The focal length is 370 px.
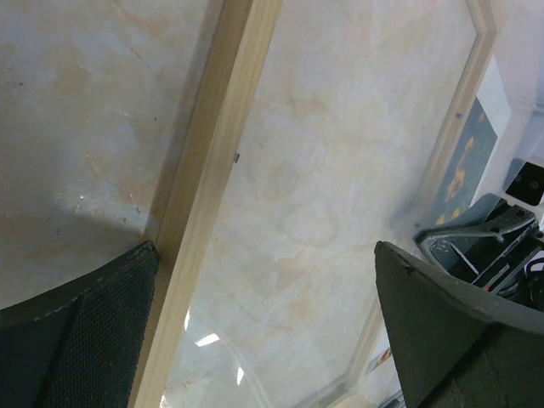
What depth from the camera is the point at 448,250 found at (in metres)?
0.34

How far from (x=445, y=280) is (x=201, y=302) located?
4.94 inches

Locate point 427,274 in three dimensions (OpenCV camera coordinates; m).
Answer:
(0.045, 0.021, 0.108)

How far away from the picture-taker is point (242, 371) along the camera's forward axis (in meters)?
0.25

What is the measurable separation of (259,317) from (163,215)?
11.7 centimetres

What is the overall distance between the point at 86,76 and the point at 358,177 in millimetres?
207

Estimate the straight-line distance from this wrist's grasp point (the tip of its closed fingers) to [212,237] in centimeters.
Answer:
4.1

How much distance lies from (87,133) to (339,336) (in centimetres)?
32.4

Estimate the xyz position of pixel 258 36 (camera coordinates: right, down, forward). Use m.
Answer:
(-0.005, -0.066, 0.145)

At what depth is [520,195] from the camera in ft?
1.25

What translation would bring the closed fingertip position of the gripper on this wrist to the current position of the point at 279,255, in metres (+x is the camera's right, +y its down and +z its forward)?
(0.006, 0.013, 0.083)

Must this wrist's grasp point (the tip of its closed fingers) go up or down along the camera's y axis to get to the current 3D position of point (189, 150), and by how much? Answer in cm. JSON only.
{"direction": "up", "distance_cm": 4.1}

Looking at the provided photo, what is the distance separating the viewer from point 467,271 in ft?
1.17

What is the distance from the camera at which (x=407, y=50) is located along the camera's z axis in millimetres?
269

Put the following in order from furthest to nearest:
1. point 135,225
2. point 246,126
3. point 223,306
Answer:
point 223,306 > point 246,126 > point 135,225

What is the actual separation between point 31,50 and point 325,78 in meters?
0.15

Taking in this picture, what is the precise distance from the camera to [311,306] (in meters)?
0.29

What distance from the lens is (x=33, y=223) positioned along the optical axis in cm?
11.5

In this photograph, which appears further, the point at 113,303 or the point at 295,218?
the point at 295,218

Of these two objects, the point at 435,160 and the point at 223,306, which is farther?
the point at 435,160

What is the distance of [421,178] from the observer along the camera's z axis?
392 millimetres

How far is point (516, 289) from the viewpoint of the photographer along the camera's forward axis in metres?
0.38

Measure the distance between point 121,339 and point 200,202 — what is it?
0.06 m

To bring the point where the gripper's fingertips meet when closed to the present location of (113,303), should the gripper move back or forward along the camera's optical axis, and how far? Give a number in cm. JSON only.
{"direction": "back", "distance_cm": 4.7}

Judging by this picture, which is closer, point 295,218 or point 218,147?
point 218,147

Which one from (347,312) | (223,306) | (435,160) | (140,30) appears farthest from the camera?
(435,160)

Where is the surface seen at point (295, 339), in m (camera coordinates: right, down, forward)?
(0.019, 0.108, 0.293)
